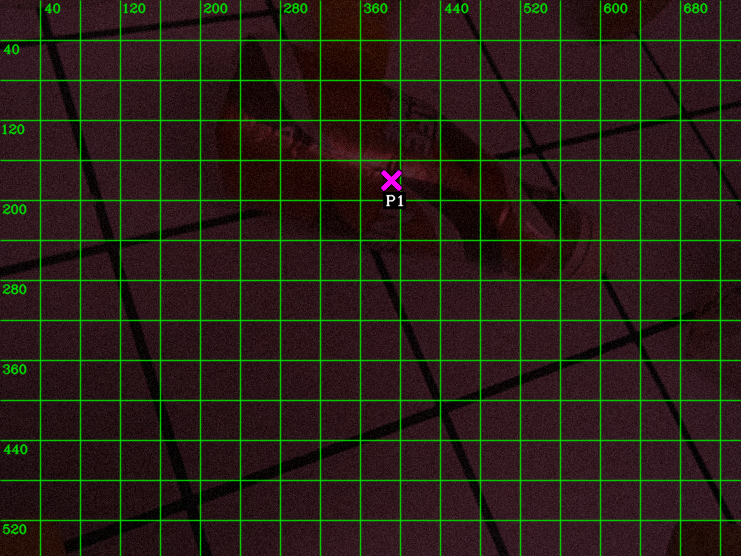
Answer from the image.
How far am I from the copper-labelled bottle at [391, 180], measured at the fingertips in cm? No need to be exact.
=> 16 cm
